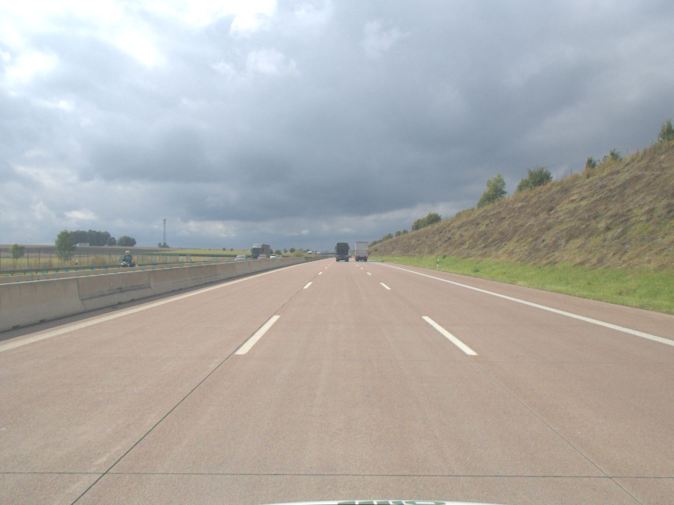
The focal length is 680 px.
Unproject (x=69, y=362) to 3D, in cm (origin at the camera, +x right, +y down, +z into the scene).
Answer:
(-359, 141, 925)

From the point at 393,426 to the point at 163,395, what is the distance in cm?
265

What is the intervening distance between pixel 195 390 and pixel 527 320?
9.81 m

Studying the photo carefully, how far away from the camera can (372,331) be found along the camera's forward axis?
13.1 metres

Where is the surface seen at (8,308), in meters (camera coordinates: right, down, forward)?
(-6.12, 1.00, 12.88)

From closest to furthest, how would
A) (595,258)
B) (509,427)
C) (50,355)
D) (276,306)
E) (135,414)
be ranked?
(509,427) → (135,414) → (50,355) → (276,306) → (595,258)

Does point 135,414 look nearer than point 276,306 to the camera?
Yes

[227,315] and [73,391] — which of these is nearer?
[73,391]

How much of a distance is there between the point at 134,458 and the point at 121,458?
0.11 meters

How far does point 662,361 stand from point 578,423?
4293mm

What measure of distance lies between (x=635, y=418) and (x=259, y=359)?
5.09 meters

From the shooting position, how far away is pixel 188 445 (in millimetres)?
5465

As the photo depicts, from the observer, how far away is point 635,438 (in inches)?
221

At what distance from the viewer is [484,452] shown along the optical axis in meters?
5.28

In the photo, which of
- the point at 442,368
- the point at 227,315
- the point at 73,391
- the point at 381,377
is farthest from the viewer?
the point at 227,315

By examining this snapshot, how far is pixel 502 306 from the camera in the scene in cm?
1927

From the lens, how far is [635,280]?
28.4 meters

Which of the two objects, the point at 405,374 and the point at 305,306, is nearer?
the point at 405,374

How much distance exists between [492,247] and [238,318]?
57.3 meters

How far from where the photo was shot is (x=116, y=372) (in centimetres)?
860

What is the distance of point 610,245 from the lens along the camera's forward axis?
38.0 meters

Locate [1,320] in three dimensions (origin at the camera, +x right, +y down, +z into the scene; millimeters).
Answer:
(-6082, 1170, 12539)

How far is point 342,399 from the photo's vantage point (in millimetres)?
7135
